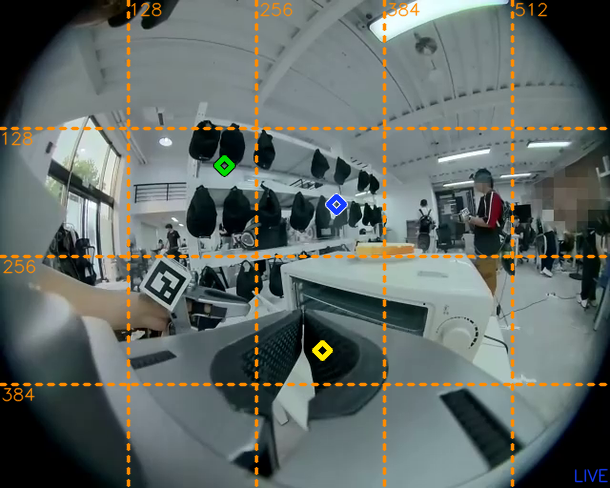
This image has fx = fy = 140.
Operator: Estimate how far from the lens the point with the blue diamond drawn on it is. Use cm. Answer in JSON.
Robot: {"result_cm": 128.2}
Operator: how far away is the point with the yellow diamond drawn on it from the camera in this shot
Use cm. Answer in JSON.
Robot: {"result_cm": 8.4}
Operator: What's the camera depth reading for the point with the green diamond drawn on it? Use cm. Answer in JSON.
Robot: {"result_cm": 119.8}
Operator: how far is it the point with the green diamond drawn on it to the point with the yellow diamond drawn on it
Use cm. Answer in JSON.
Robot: {"result_cm": 159.1}
